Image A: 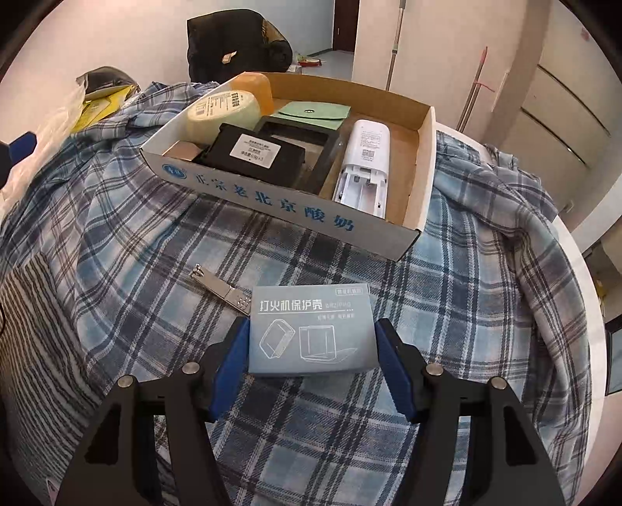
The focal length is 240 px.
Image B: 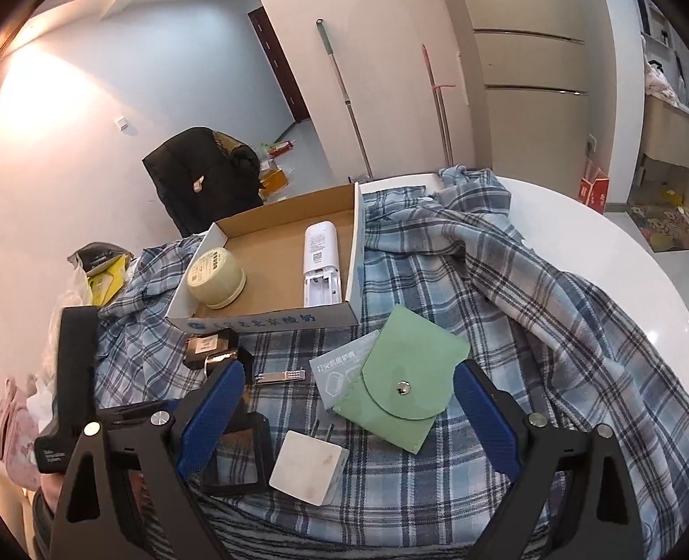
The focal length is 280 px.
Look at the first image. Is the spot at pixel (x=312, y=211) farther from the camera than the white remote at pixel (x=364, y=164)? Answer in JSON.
{"value": false}
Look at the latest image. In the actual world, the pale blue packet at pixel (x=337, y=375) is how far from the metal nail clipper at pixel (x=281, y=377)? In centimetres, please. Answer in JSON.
{"value_cm": 6.4}
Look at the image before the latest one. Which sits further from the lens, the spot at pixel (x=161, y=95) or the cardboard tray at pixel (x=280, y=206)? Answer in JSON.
{"value": "spot at pixel (x=161, y=95)"}
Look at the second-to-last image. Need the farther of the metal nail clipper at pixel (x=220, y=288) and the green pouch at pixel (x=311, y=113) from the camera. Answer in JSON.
{"value": "green pouch"}
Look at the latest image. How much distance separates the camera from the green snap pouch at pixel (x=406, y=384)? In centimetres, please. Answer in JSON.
{"value_cm": 18.1}
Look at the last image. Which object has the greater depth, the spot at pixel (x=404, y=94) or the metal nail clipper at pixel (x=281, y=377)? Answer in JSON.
{"value": "spot at pixel (x=404, y=94)"}
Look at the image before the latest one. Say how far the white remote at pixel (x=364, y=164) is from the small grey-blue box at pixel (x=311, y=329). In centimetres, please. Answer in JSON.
{"value_cm": 13.6}
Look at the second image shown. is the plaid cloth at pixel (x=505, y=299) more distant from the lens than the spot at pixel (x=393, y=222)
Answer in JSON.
{"value": false}
